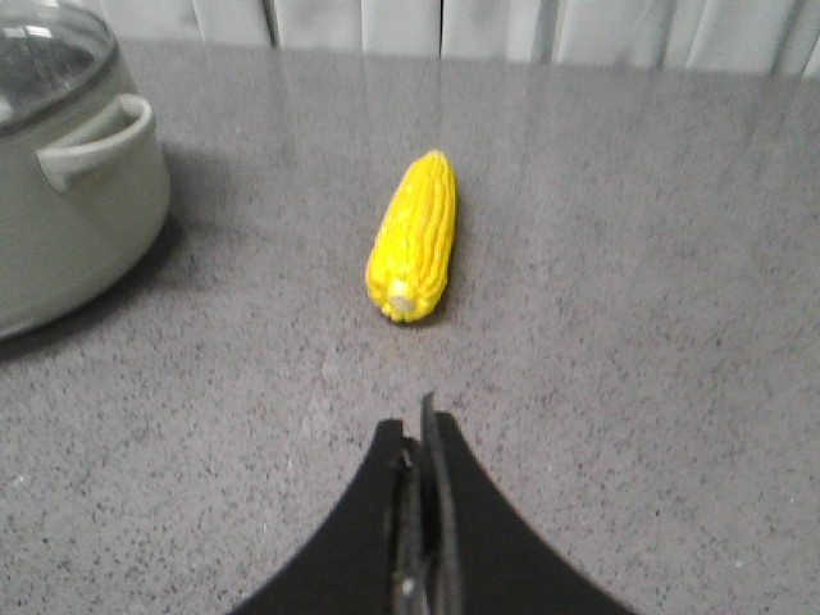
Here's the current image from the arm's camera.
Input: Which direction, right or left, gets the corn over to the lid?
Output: left
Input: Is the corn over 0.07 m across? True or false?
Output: false
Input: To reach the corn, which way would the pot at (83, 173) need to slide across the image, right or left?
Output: right
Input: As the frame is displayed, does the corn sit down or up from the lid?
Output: down
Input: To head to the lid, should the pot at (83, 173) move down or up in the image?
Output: up
